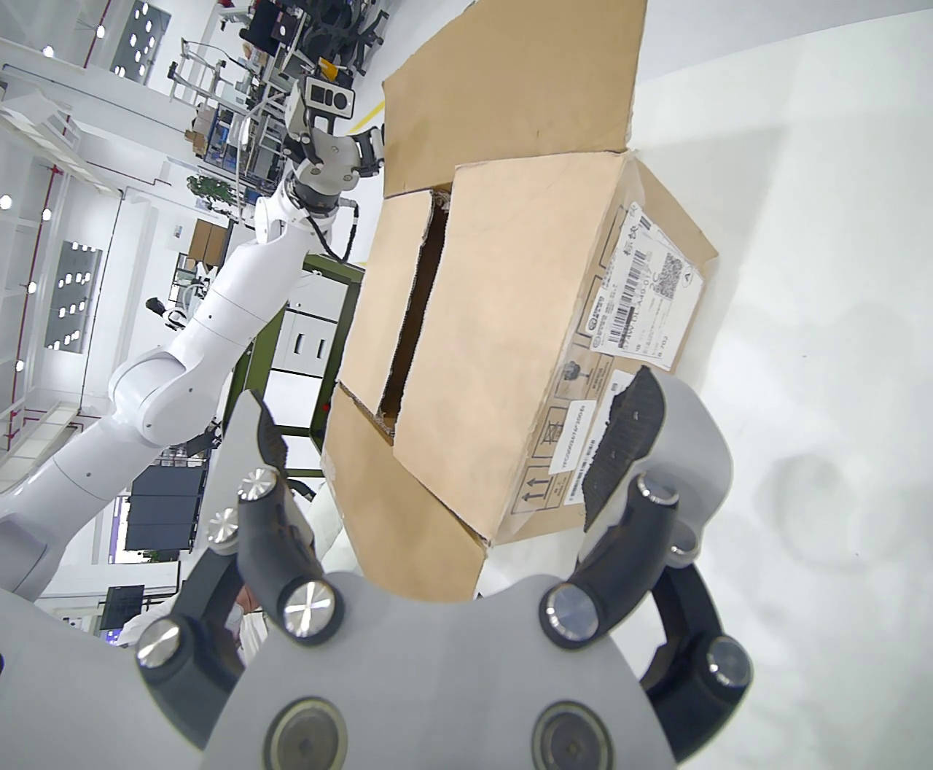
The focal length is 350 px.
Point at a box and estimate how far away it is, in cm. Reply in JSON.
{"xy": [503, 292], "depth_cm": 22.1}
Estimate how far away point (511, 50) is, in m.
0.21
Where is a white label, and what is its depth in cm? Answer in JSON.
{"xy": [642, 284], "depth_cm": 21.1}
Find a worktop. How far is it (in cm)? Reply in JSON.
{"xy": [802, 219], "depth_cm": 22.3}
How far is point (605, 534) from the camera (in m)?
0.07
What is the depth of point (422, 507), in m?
0.26
